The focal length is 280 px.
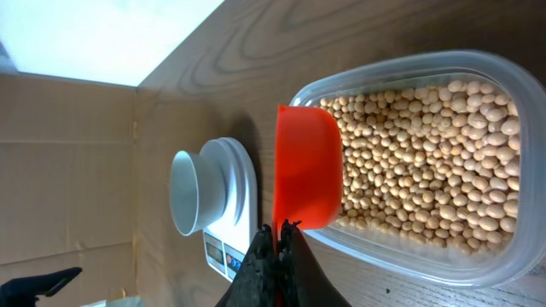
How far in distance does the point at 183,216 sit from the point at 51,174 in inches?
31.26

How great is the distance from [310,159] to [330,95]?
101 mm

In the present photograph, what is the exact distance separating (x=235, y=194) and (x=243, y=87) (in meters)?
0.162

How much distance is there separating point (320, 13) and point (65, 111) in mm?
1004

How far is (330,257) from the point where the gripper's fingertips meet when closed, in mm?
212

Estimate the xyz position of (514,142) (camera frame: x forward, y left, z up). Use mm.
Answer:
(127, -113, 4)

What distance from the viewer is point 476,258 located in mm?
135

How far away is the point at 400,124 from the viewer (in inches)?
6.73

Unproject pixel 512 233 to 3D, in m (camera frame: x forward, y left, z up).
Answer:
(0.127, -0.112, -0.038)

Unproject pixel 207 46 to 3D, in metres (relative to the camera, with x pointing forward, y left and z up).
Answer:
(0.529, 0.120, 0.202)

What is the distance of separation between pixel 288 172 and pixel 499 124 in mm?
107

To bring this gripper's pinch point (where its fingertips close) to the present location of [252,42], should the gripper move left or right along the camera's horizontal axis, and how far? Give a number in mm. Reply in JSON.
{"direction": "left", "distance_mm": 25}

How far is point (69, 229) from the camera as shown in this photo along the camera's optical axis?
95.8cm

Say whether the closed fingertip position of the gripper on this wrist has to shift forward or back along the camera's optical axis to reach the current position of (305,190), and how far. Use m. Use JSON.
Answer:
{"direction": "forward", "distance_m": 0.019}

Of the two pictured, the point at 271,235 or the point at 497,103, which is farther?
the point at 497,103

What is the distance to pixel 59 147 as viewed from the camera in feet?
3.079

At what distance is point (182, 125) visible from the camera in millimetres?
642

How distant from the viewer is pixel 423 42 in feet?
0.688

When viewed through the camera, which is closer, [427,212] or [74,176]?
[427,212]

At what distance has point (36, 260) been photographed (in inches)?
35.73

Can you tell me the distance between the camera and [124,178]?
1.057 meters

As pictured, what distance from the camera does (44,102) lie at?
916 mm

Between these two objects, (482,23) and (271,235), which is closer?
(271,235)

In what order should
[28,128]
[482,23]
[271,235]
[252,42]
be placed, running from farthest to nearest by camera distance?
[28,128] → [252,42] → [482,23] → [271,235]

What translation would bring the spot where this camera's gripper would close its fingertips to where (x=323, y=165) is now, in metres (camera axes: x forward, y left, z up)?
(0.023, -0.023, 0.029)

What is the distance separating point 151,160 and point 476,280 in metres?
0.896

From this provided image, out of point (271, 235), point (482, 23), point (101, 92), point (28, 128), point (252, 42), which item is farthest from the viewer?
point (101, 92)
